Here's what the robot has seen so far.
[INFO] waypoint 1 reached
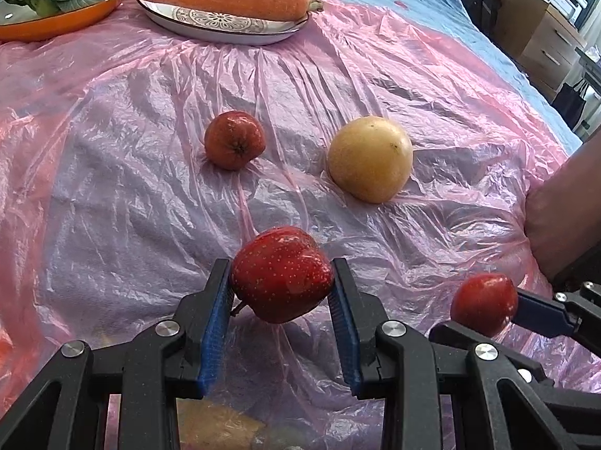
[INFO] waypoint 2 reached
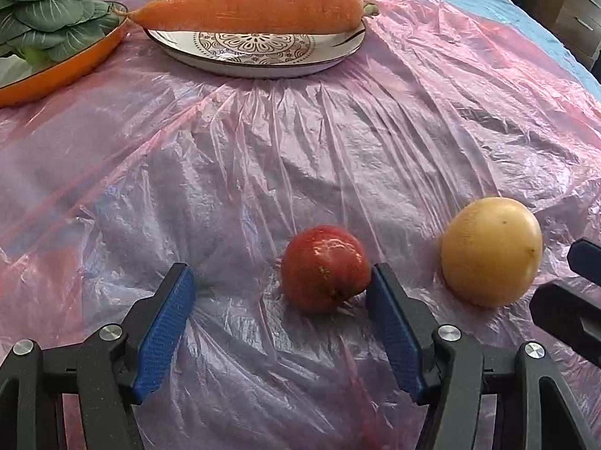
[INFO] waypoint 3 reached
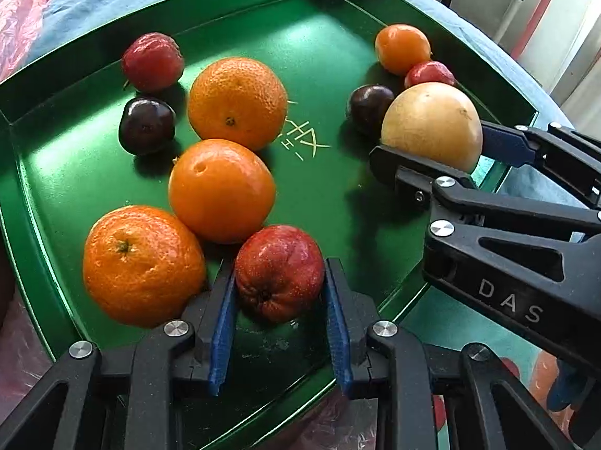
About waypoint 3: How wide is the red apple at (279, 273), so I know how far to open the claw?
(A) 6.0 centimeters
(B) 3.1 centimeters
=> (B) 3.1 centimeters
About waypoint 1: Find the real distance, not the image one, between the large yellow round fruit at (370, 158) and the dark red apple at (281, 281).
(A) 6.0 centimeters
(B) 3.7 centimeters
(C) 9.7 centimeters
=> (C) 9.7 centimeters
